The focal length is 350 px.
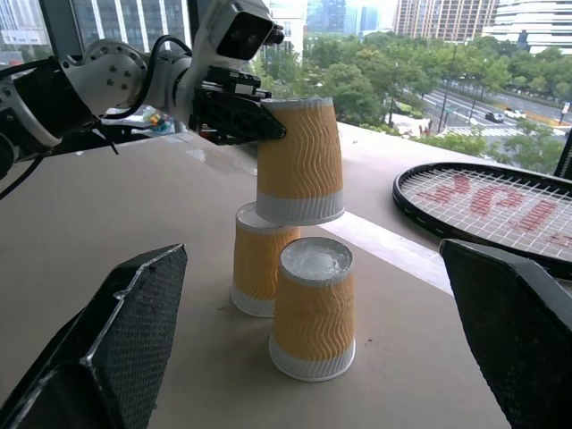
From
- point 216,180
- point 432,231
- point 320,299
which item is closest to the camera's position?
point 320,299

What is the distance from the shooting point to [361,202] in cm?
48.8

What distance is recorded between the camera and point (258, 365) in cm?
27.0

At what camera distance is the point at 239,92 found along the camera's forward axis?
28.5cm

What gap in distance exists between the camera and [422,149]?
67.3 cm

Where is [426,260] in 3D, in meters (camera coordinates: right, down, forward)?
(0.156, 0.048, 0.372)

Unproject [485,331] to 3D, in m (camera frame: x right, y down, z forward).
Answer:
(0.047, 0.026, 0.079)

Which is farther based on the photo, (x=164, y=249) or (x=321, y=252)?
(x=321, y=252)

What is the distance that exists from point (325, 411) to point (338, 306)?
0.074 metres

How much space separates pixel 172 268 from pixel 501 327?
7.7 centimetres

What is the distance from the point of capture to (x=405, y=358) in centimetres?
26.9

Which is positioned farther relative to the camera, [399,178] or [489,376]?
[399,178]

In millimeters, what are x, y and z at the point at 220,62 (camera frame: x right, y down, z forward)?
(-47, -122, 278)

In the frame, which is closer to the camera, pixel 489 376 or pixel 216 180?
pixel 489 376

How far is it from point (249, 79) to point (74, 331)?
0.271 m

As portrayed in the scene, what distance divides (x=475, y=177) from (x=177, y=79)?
1.444 feet

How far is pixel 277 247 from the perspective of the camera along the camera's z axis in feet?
0.915

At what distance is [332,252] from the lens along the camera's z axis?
24.5 cm

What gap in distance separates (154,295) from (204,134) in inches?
8.88

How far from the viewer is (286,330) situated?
0.788ft

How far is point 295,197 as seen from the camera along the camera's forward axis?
0.251 m

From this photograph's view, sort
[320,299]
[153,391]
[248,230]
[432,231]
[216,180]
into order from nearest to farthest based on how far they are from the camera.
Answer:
[153,391] → [320,299] → [248,230] → [432,231] → [216,180]

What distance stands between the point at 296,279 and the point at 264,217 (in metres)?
0.060
